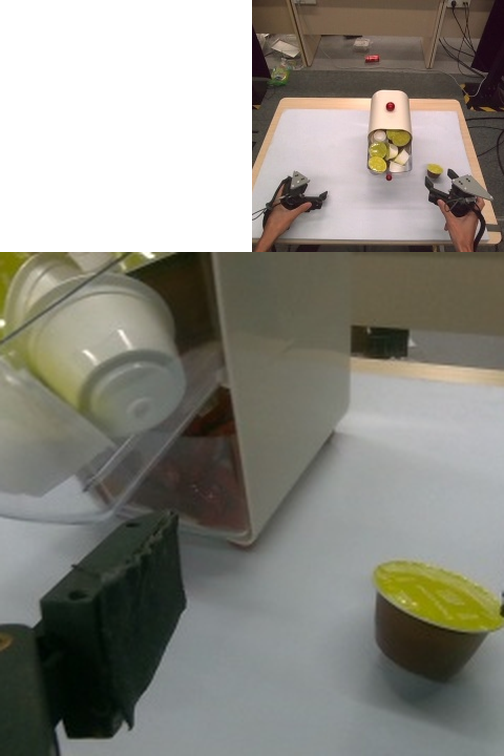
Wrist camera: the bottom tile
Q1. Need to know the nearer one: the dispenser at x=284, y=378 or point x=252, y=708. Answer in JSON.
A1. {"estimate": "point x=252, y=708"}

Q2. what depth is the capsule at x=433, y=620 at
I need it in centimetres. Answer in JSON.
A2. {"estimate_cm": 15.3}

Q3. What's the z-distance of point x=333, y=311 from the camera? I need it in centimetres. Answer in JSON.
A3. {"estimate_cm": 26.2}

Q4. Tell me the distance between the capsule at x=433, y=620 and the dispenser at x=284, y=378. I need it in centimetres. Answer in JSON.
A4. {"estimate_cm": 13.2}

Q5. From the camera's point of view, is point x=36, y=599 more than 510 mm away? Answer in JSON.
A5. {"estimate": false}

